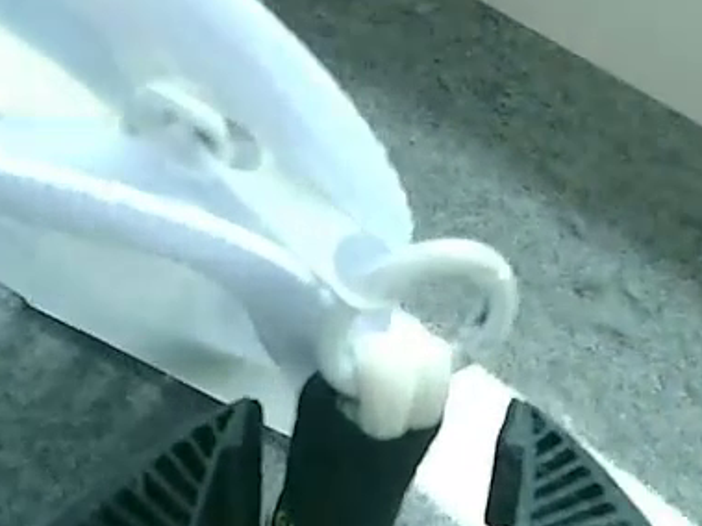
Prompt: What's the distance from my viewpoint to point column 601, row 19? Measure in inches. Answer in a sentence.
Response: Along the camera's viewing axis, point column 601, row 19 is 16.4 in out.

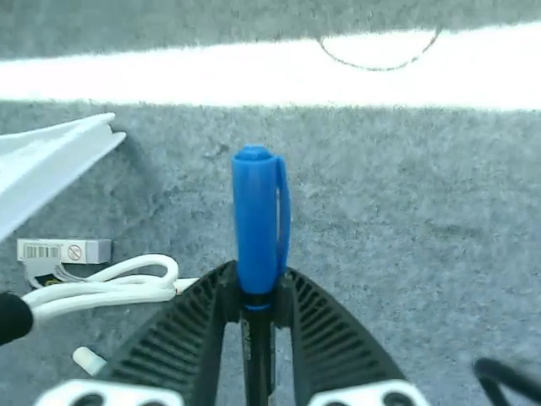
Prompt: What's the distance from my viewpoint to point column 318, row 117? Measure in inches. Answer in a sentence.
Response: Along the camera's viewing axis, point column 318, row 117 is 9.8 in out.

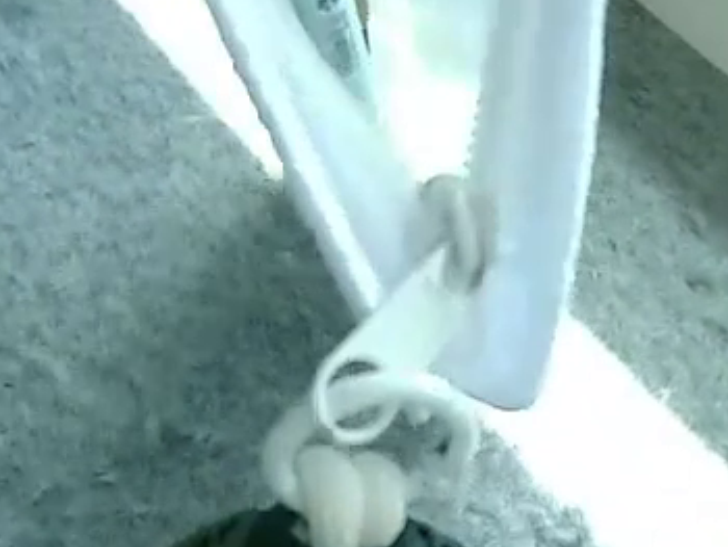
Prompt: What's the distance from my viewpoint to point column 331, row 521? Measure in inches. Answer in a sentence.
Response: Along the camera's viewing axis, point column 331, row 521 is 4.4 in out.

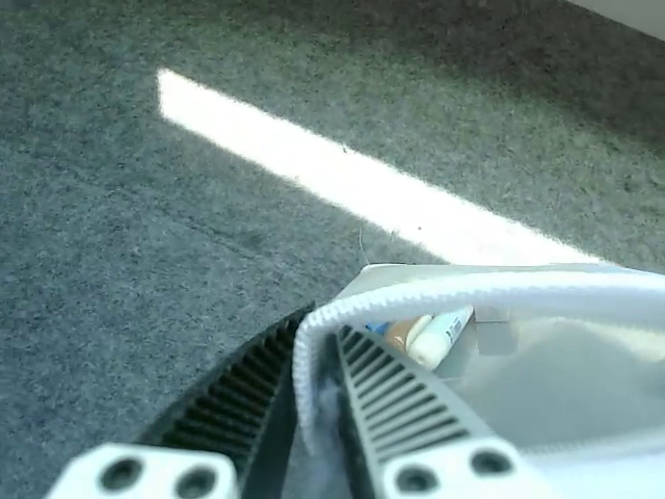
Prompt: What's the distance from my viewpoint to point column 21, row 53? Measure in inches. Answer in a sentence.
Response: Along the camera's viewing axis, point column 21, row 53 is 13.1 in out.

